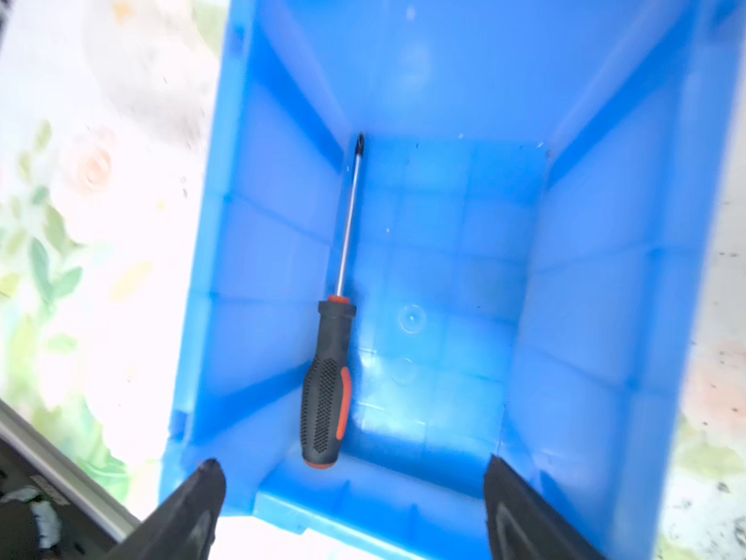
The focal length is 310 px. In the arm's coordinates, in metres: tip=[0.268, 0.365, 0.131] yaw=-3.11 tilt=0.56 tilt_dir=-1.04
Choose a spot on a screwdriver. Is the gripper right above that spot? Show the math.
Screwdriver: at (339, 302)
Going straight down, the gripper lands at: (400, 379)
Gap right in the image ≈ -0.036 m
Gap up in the image ≈ 0.046 m
Image right, in the arm's axes = (cos(yaw), sin(yaw)) = (cos(-3.11), sin(-3.11)) = (-1.000, -0.032)
Image up, in the arm's axes = (-sin(yaw), cos(yaw)) = (0.032, -1.000)
Move = gap right · image right + gap up · image up = -0.036 · (-1.000, -0.032) + 0.046 · (0.032, -1.000) = (0.037, -0.045) m
Goal = tip + move = (0.268, 0.365) + (0.037, -0.045) = (0.305, 0.320) m
Distance to move = √(0.037² + (-0.045)²) = 0.058 m
Lined up (within 0.02 m)? 0.058 ≥ 0.02, so no
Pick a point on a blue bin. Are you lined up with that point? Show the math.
Blue bin: at (593, 290)
Going straight down, the gripper lands at: (400, 379)
Gap right in the image ≈ 0.080 m
Gap up in the image ≈ 0.051 m
Image right, in the arm's axes = (cos(yaw), sin(yaw)) = (cos(-3.11), sin(-3.11)) = (-1.000, -0.032)
Image up, in the arm's axes = (-sin(yaw), cos(yaw)) = (0.032, -1.000)
Move = gap right · image right + gap up · image up = 0.080 · (-1.000, -0.032) + 0.051 · (0.032, -1.000) = (-0.078, -0.054) m
Goal = tip + move = (0.268, 0.365) + (-0.078, -0.054) = (0.190, 0.311) m
Distance to move = √((-0.078)² + (-0.054)²) = 0.095 m
Lined up (within 0.02 m)? 0.095 ≥ 0.02, so no
